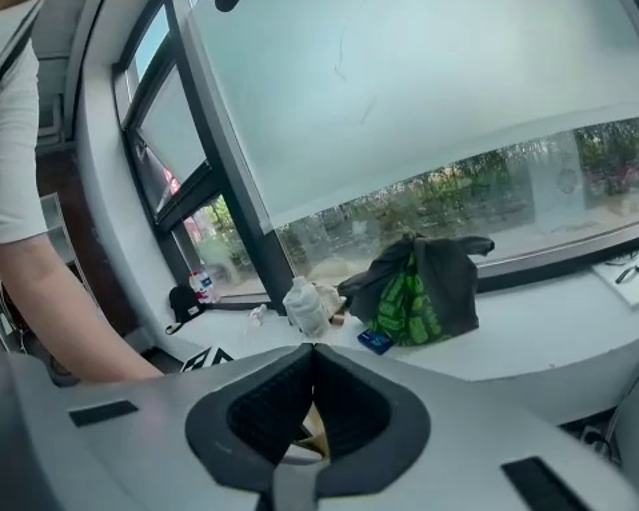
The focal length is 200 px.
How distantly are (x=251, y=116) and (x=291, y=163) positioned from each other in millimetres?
264

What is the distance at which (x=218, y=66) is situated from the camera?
1.985 feet

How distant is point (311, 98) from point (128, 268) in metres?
1.423

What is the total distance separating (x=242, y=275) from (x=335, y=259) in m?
0.600

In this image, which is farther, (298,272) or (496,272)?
(298,272)

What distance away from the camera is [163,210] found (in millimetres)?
1037

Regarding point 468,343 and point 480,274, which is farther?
point 480,274

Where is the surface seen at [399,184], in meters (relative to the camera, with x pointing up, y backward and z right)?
(0.221, -0.593, 0.255)

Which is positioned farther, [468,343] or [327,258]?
[327,258]

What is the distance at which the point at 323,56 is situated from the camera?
18.54 inches

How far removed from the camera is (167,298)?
116.5 centimetres

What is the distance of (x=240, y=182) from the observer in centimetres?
72.6

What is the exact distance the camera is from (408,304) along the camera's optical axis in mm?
437

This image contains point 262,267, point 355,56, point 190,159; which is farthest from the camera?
point 190,159

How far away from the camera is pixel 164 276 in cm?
117.3

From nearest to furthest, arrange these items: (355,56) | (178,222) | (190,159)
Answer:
1. (355,56)
2. (190,159)
3. (178,222)

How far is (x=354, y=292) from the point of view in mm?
467

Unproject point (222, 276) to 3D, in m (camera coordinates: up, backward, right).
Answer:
(-0.144, -1.231, -0.631)

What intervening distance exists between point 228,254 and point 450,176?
1.113 metres

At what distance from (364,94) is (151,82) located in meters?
1.261

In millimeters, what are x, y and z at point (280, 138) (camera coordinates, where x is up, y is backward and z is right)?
(425, -655, -139)

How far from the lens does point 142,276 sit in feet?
3.426

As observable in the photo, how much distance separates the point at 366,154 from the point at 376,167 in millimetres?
53
